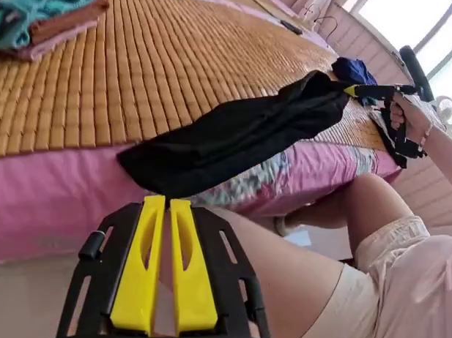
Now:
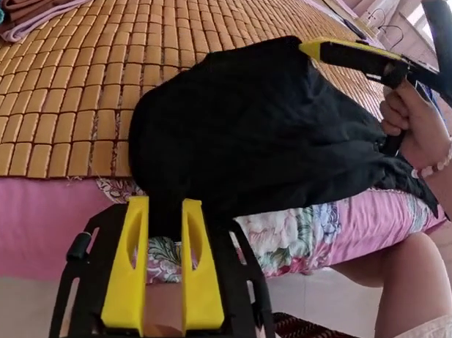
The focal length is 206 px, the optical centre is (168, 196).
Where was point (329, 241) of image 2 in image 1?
[284, 172]
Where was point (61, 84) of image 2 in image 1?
[89, 89]
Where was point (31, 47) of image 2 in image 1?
[51, 64]
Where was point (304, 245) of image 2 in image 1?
[267, 174]
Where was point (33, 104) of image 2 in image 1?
[71, 103]
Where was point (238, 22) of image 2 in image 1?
[196, 41]
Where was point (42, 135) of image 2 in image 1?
[86, 121]
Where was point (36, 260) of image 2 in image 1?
[96, 203]
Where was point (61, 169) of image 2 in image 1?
[107, 140]
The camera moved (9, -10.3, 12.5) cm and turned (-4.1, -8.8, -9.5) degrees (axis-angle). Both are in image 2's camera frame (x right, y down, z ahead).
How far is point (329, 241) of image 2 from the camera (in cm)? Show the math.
Same point in image 1: (284, 172)
Lens distortion: too large to triangulate
Estimated depth ≈ 26.0 cm
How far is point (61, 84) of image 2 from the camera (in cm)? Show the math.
Same point in image 1: (89, 89)
Lens distortion: too large to triangulate
Estimated depth ≈ 25.1 cm
